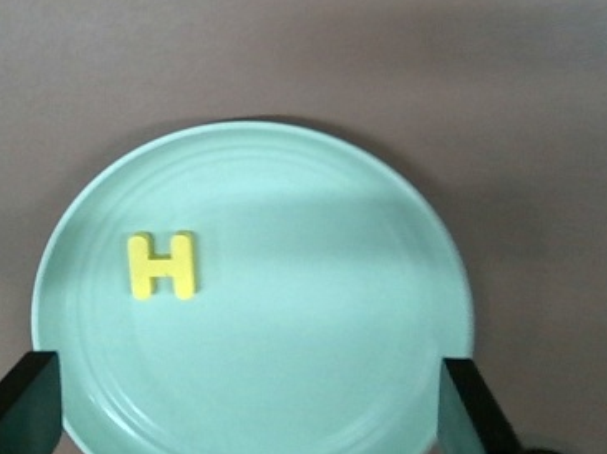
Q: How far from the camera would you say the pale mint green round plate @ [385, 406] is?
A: Approximately 12.3 inches.
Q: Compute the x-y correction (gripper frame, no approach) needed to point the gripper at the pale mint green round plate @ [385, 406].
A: 2.2 inches right and 3.1 inches down.
